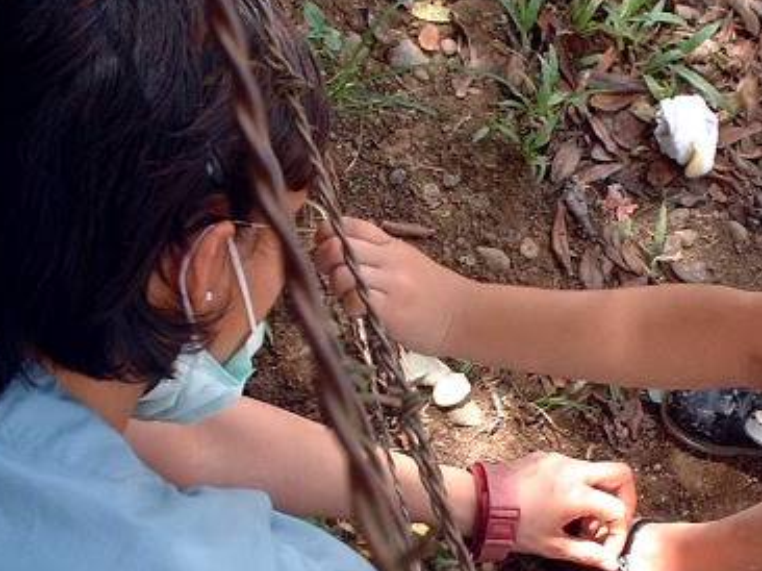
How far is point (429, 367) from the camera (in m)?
2.336
